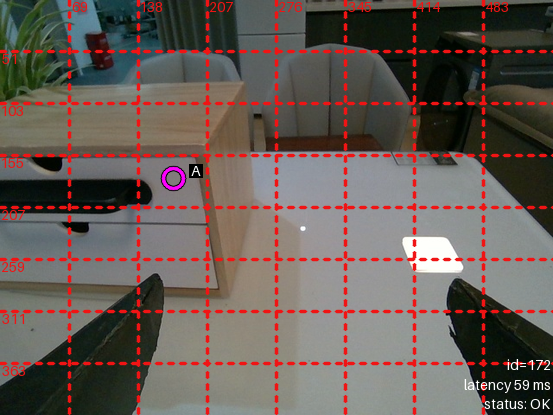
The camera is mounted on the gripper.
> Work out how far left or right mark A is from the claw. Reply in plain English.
The arm's lateral step to align the jaws with mark A is 11.3 cm left.
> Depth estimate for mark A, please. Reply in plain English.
The distance from the camera to mark A is 34.8 cm.
